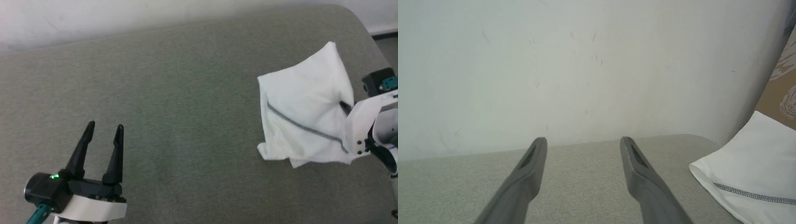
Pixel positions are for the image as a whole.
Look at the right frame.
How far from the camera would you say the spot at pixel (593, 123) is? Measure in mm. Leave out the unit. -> 620
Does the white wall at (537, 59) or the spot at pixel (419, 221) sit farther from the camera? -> white wall at (537, 59)
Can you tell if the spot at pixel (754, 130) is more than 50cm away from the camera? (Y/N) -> N
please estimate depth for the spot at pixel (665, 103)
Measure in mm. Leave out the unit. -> 731
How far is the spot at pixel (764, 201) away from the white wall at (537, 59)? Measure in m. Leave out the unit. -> 0.523
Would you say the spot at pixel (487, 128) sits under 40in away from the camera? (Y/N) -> Y
